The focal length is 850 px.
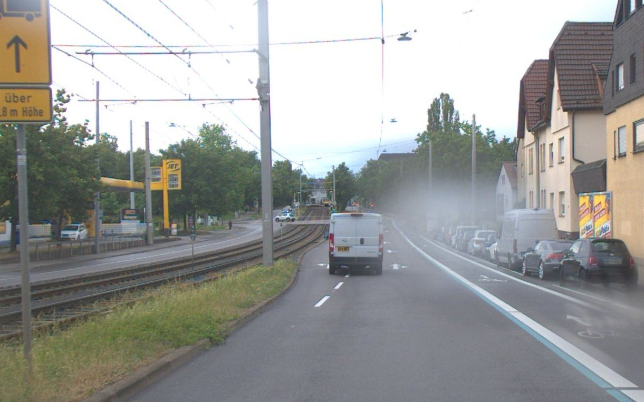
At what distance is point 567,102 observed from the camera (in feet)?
162

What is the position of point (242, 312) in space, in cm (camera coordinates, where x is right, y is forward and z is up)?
(-143, 1549, -193)

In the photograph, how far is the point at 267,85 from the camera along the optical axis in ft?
95.5

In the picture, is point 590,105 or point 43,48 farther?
point 590,105

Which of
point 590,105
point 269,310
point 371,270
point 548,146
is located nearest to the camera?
point 269,310

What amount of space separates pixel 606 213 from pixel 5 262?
32702 mm

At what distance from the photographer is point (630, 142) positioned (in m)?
36.6

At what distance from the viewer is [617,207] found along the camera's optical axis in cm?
3871

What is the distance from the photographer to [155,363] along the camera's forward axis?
9478 mm

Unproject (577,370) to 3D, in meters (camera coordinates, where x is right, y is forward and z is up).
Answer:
(2.94, 9.56, -1.86)

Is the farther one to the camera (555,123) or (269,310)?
(555,123)

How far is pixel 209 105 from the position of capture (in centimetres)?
2946

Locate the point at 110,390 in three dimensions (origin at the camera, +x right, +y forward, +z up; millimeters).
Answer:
(-1882, 7713, -1615)

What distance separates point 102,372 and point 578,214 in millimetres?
44316

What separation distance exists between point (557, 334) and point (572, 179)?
125ft

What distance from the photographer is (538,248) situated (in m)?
29.6

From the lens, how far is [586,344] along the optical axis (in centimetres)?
1191

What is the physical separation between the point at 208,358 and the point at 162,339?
0.66m

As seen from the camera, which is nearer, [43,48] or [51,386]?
[51,386]

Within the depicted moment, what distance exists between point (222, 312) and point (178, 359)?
4779 millimetres

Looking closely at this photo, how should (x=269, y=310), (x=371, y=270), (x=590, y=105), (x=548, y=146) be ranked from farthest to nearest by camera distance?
(x=548, y=146), (x=590, y=105), (x=371, y=270), (x=269, y=310)

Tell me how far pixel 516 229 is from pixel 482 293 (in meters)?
13.9

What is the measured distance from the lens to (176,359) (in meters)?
9.80
